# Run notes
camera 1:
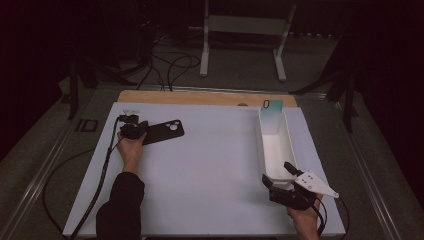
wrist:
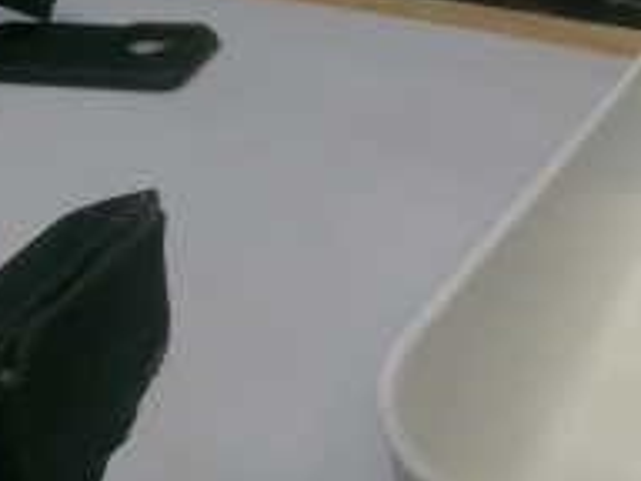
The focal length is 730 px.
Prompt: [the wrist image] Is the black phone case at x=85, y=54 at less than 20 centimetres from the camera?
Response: no

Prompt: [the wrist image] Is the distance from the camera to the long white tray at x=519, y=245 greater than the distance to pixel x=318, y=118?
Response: no

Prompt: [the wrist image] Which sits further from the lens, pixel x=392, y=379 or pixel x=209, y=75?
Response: pixel x=209, y=75

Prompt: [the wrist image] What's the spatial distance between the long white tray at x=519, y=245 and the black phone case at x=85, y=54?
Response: 36.9 centimetres

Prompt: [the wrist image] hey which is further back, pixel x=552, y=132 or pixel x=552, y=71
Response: pixel x=552, y=71

